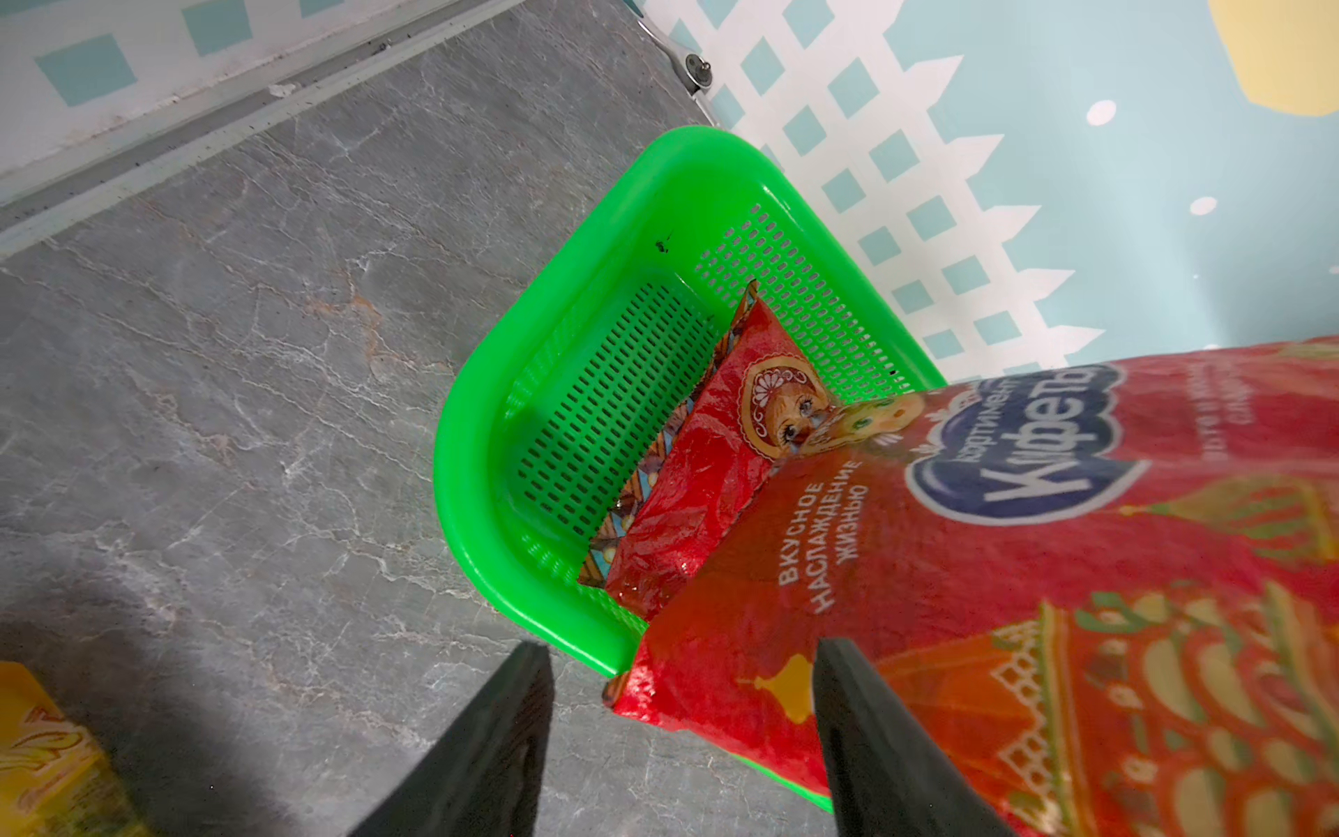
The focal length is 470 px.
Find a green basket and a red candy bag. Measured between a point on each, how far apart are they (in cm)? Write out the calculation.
Green basket: at (569, 388), depth ≈ 29.6 cm
Red candy bag: at (764, 399), depth ≈ 31.9 cm
Difference across the image ≈ 12.8 cm
Depth difference = 31.9 − 29.6 = 2.3 cm
Total distance = √(difference across the image² + depth difference²) = √(12.8² + 2.3²) = 13.0 cm
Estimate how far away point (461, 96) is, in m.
0.296
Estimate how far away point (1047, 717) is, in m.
0.103
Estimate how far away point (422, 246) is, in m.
0.268
